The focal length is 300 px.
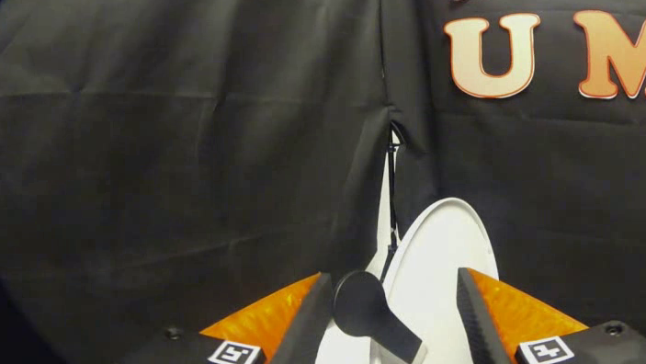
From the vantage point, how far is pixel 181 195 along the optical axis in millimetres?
734

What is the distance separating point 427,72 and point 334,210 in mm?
704

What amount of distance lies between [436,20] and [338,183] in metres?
0.801

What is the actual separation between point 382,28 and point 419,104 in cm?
39.4

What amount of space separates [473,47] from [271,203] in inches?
35.73

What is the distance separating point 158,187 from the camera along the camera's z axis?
2.251 feet

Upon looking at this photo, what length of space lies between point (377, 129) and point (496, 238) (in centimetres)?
66.6

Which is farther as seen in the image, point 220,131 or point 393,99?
point 393,99

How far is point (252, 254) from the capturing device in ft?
3.018

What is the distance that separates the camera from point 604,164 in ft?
1.885

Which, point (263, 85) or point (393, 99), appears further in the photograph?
point (393, 99)

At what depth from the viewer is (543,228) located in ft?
2.538

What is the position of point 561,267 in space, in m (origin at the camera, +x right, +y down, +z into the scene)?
(0.779, 0.383, 0.735)

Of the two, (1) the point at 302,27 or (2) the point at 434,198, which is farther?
(2) the point at 434,198

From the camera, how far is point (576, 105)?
606mm

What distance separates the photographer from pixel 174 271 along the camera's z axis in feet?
2.442

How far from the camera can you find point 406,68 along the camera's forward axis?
1.017 metres

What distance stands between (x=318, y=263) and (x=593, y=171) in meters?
1.033

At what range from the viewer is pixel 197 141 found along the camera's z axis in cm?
73.3

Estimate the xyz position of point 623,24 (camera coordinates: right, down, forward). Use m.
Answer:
(0.862, -0.529, 0.390)

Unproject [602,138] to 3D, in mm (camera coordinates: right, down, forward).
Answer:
(799, -122, 564)
